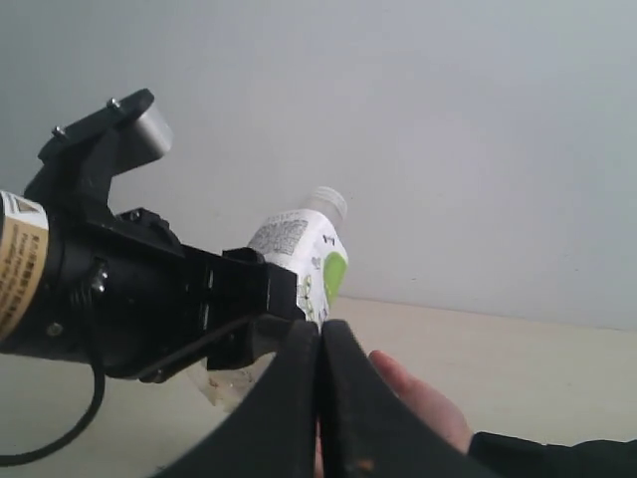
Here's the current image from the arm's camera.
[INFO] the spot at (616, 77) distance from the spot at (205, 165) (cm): 54.3
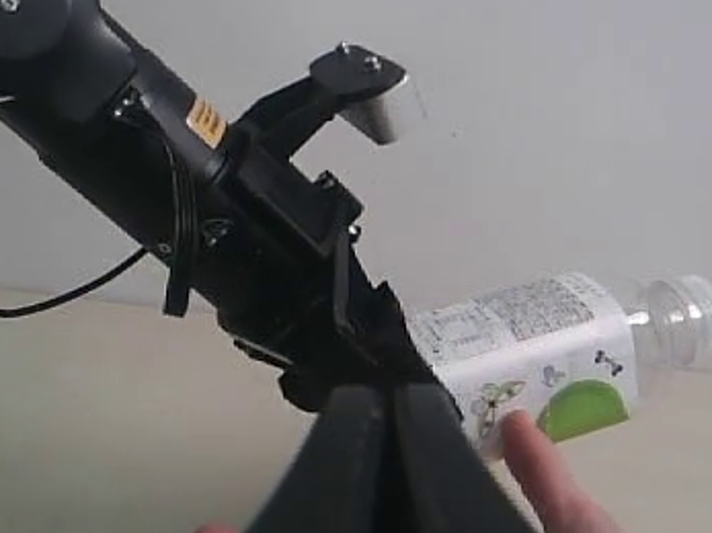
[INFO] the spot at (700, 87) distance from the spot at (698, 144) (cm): 3.6
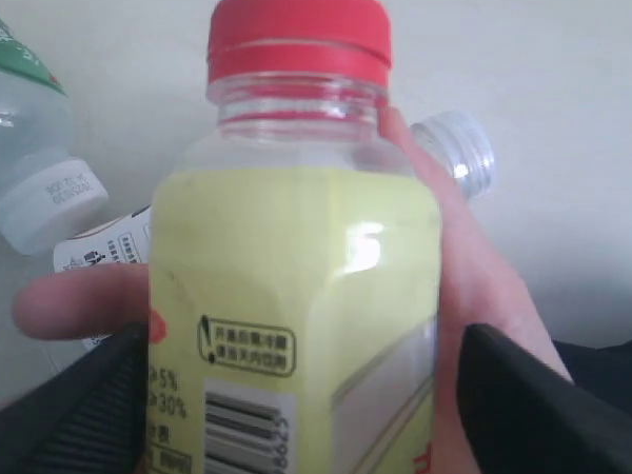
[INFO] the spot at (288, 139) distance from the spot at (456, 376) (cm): 6.9
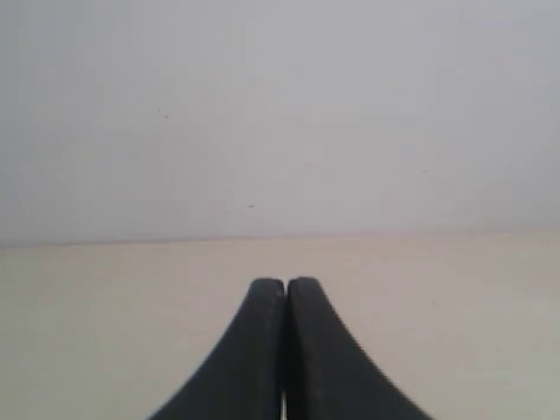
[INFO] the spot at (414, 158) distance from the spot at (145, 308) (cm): 32.3
